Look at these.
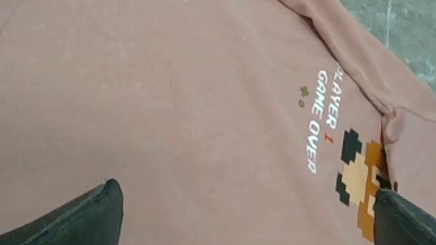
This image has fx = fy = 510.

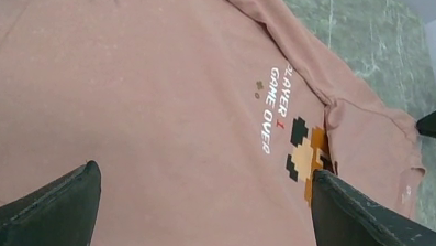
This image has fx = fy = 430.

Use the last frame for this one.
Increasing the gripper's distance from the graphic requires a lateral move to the left.
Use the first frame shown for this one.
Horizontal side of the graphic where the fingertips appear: left
